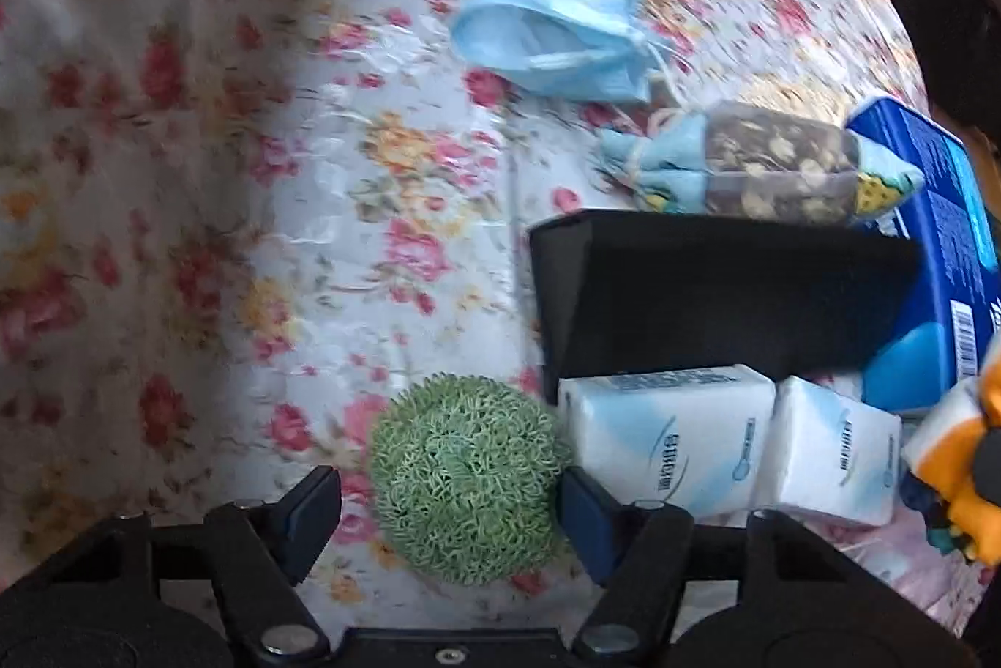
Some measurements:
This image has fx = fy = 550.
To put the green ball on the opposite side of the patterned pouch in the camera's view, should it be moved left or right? right
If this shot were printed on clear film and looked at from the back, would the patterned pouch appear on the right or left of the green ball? left
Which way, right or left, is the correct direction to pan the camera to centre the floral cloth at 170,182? left
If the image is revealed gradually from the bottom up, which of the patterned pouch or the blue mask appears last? the blue mask
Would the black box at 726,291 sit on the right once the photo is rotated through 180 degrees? no
